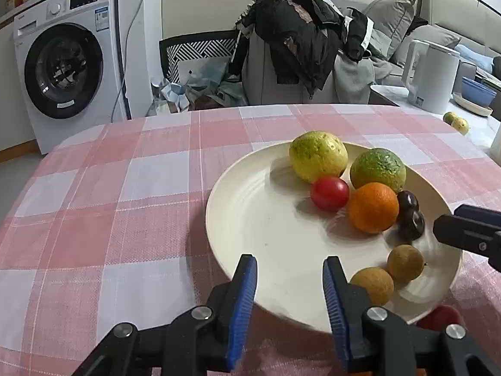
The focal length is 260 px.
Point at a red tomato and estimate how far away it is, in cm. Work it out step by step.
Location: (329, 193)
Edge pixels: (329, 176), (329, 211)
Apparent size = 211 − 176 = 35 px
True size ≈ 2.8 cm
Distance from the camera = focal length × true size ÷ apparent size = 260 × 2.8 ÷ 35 = 20.8 cm
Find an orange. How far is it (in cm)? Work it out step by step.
Location: (372, 208)
Edge pixels: (365, 232), (381, 183)
Apparent size = √((381 − 365)² + (232 − 183)²) = 52 px
True size ≈ 3.8 cm
Distance from the camera = focal length × true size ÷ apparent size = 260 × 3.8 ÷ 52 = 19.0 cm
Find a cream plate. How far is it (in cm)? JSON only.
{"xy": [262, 212], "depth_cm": 21.5}
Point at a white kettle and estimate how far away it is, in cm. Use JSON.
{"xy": [431, 84], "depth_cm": 69.9}
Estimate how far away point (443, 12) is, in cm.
163.3
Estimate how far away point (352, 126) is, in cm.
36.6
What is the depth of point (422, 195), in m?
0.225
